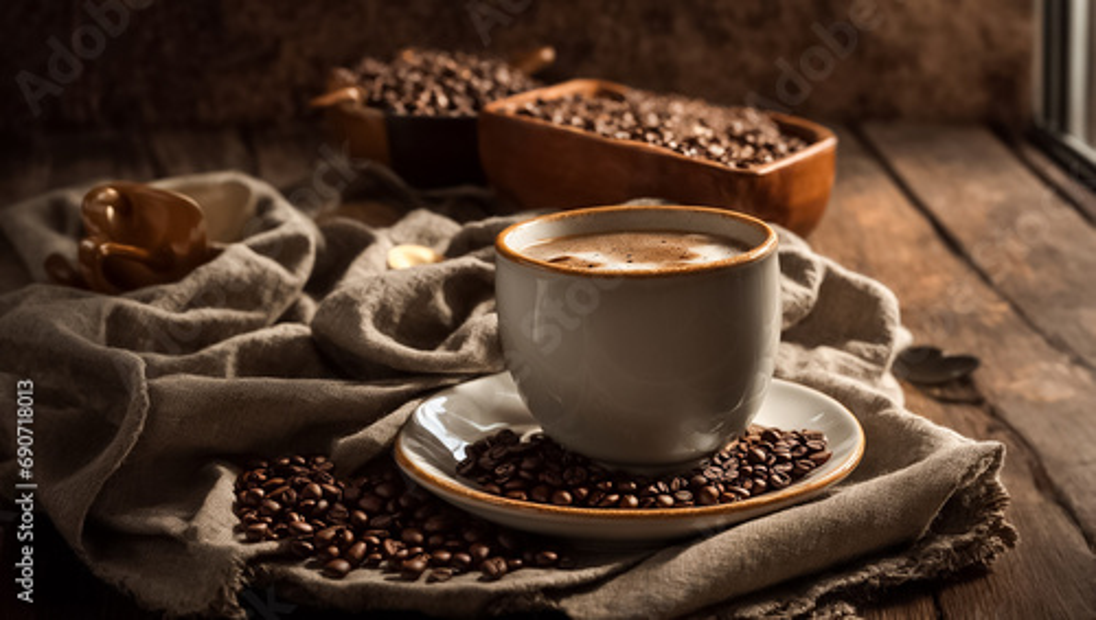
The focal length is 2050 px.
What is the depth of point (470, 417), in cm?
73.1
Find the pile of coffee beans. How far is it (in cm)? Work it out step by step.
Location: (641, 491)
Opposite edges: (461, 474), (829, 456)
Size in the image = √((829 - 461)² + (474 - 456)²) = 368 px
True size ≈ 12.2 cm
Distance from the camera = focal length × true size / size in the image = 2050 × 12.2 / 368 = 68.0 cm
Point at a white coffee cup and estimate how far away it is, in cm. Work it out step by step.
Location: (641, 336)
Opposite edges: (500, 327), (777, 345)
Size in the image = √((777 - 500)² + (345 - 327)²) = 278 px
True size ≈ 9.0 cm
Distance from the camera = focal length × true size / size in the image = 2050 × 9.0 / 278 = 66.4 cm
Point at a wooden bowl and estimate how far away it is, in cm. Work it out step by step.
Location: (643, 167)
Opposite edges: (481, 145), (831, 185)
Size in the image = √((831 - 481)² + (185 - 145)²) = 352 px
True size ≈ 16.2 cm
Distance from the camera = focal length × true size / size in the image = 2050 × 16.2 / 352 = 94.3 cm
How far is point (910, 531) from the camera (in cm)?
67.0
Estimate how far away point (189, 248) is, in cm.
89.3
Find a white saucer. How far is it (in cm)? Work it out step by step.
Location: (505, 408)
Opposite edges: (395, 456), (855, 465)
Size in the image = √((855 - 395)² + (465 - 456)²) = 460 px
True size ≈ 15.8 cm
Distance from the camera = focal length × true size / size in the image = 2050 × 15.8 / 460 = 70.4 cm
